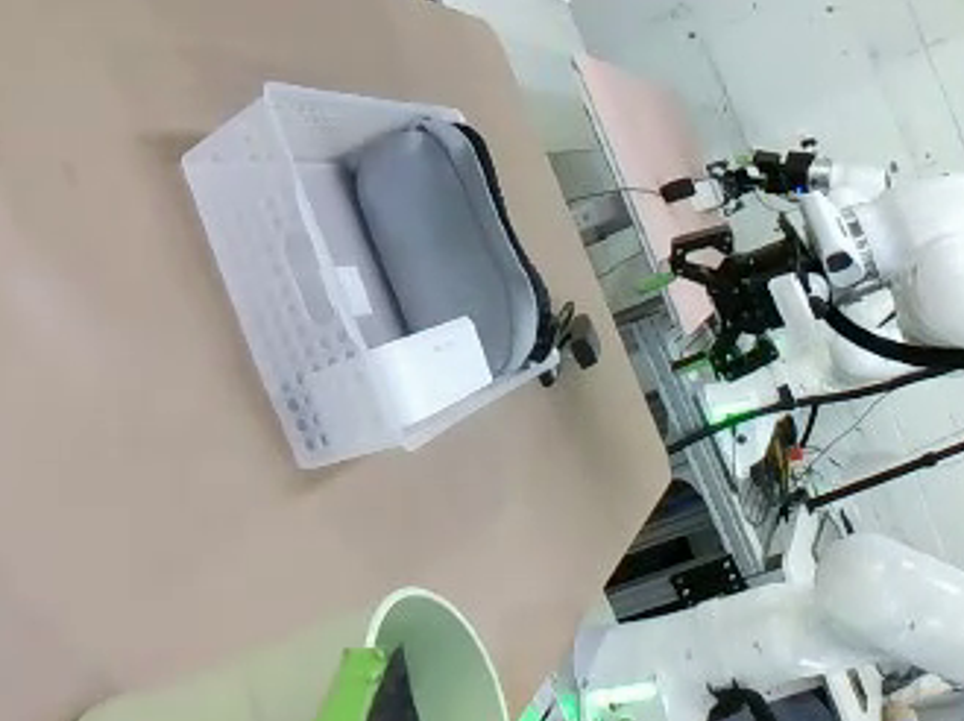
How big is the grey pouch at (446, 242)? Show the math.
Real size ≈ 18.8 cm
Edge pixels: (398, 130), (503, 375)
Size in the image = √((503 − 398)² + (375 − 130)²) = 267 px
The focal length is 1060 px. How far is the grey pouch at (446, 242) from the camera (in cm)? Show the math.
Distance from the camera = focal length × real size / size in the image = 1060 × 18.8 / 267 = 74.6 cm
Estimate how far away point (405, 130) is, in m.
0.732
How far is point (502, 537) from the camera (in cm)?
78.1
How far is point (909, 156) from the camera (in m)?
3.212
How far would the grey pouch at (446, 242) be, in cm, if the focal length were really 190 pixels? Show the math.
Distance from the camera = focal length × real size / size in the image = 190 × 18.8 / 267 = 13.4 cm
